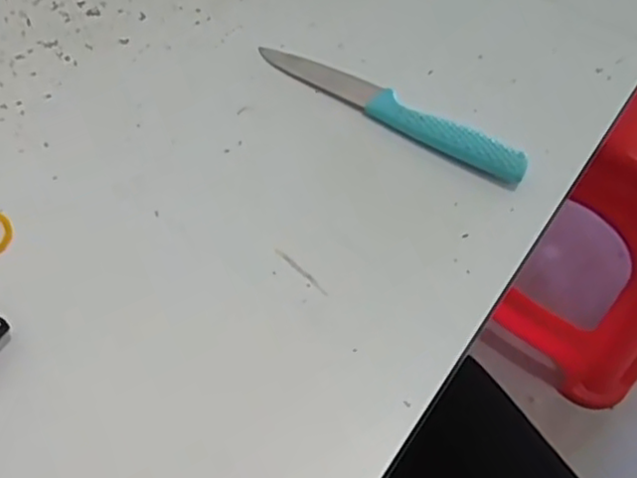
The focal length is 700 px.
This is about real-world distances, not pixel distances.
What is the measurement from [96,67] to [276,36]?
117 mm

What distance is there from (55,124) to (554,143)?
300 millimetres

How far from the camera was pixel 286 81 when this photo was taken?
449 millimetres

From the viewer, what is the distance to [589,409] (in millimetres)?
1125

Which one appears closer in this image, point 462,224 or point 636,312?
point 462,224

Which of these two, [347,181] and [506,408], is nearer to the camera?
[347,181]

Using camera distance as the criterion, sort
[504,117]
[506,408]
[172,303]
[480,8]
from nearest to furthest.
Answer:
1. [172,303]
2. [504,117]
3. [480,8]
4. [506,408]

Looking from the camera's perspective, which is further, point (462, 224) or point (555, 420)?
point (555, 420)

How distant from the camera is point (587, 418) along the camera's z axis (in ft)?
3.700

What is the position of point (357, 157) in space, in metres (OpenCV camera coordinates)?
(0.023, -0.047, 0.413)

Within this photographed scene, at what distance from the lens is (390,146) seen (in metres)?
0.413

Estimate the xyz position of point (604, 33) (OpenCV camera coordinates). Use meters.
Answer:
(0.192, -0.137, 0.474)

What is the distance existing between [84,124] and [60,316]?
12.5 centimetres

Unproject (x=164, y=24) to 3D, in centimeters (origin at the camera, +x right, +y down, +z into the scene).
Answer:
(-10.2, -14.3, 47.8)

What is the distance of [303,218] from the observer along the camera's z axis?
402 mm

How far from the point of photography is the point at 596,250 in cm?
124.8

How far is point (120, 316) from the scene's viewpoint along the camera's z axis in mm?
379

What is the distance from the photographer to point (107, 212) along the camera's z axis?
1.300 feet

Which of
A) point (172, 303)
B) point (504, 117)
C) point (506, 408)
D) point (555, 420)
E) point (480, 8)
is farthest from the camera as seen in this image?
point (555, 420)

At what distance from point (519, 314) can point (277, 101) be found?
757 millimetres

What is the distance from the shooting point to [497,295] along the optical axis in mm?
370

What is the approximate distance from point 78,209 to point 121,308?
0.208 ft

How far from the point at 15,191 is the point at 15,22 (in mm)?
142
